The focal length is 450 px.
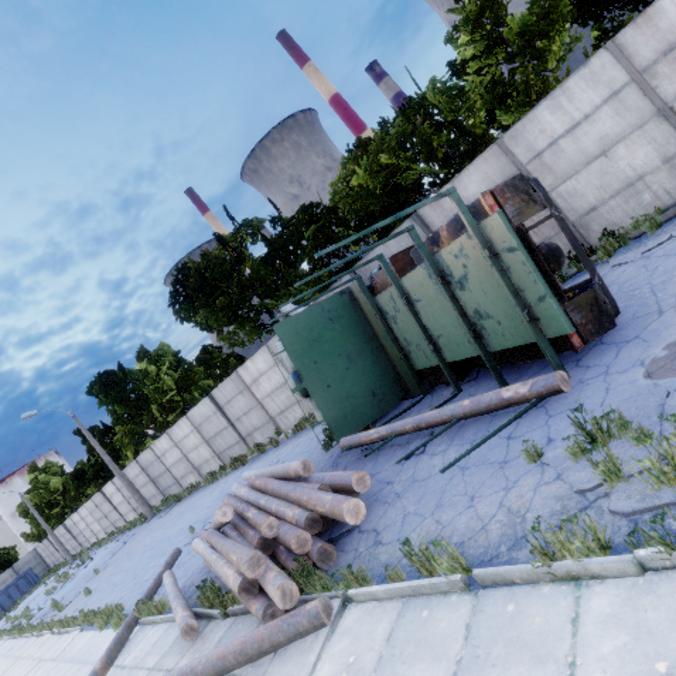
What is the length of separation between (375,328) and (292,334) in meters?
2.19

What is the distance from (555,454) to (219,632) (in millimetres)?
6135

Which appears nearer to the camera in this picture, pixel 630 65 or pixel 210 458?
pixel 630 65

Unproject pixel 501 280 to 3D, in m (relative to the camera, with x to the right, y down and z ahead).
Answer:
(2.44, -0.88, 6.98)

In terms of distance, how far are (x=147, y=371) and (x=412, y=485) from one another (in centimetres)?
2504

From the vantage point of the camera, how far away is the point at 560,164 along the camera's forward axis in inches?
439

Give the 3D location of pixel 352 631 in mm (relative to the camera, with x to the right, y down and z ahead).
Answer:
(150, 3335, 5327)

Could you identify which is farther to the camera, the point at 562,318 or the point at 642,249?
the point at 642,249

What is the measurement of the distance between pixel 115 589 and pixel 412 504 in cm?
1590

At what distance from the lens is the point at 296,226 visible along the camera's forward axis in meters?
22.0

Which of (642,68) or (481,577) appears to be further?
(642,68)

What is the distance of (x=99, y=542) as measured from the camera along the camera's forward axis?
41.0m

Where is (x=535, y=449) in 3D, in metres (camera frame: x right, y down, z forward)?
(2.36, 1.33, 5.71)

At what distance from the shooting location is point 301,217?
22.2m

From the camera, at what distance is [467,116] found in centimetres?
1340

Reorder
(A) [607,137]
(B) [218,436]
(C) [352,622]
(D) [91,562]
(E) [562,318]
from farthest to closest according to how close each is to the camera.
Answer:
(D) [91,562]
(B) [218,436]
(A) [607,137]
(E) [562,318]
(C) [352,622]

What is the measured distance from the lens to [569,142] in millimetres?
10850

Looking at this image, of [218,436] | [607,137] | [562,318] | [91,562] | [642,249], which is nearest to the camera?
[562,318]

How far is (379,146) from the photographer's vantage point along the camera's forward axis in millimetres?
14446

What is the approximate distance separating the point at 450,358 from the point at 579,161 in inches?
232

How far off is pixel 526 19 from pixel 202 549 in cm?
1527

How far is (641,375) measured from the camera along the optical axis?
5807 millimetres

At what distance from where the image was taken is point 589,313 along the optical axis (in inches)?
282
